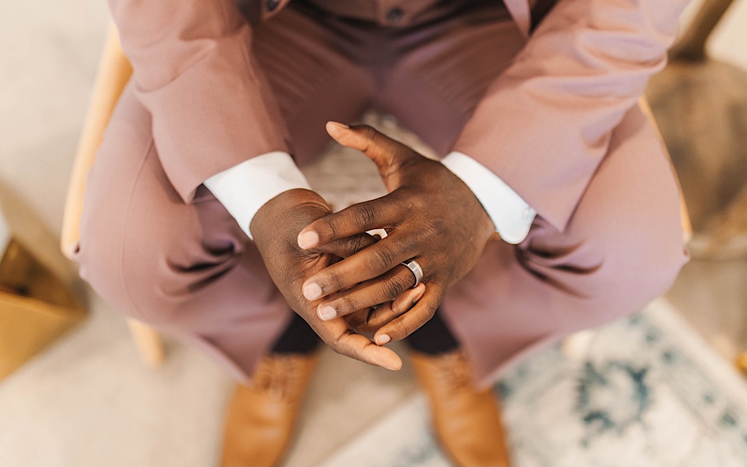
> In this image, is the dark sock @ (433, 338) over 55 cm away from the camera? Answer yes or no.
yes
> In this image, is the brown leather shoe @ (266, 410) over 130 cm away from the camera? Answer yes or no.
no
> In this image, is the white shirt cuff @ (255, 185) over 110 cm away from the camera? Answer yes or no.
no
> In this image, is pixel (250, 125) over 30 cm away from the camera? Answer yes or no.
yes
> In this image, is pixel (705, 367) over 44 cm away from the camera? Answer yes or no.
yes
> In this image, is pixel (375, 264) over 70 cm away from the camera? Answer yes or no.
no
